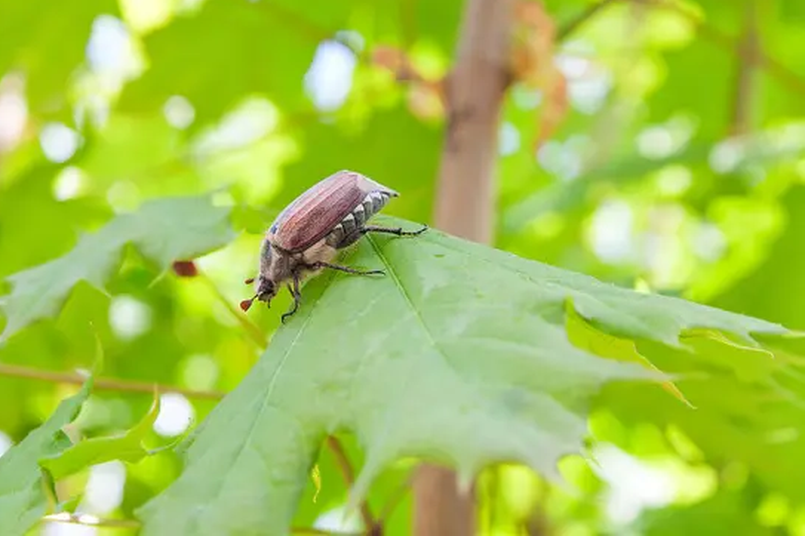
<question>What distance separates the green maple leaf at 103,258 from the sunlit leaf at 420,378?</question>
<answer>Roughly 84 millimetres.</answer>
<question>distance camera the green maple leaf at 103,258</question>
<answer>Roughly 272 millimetres.</answer>
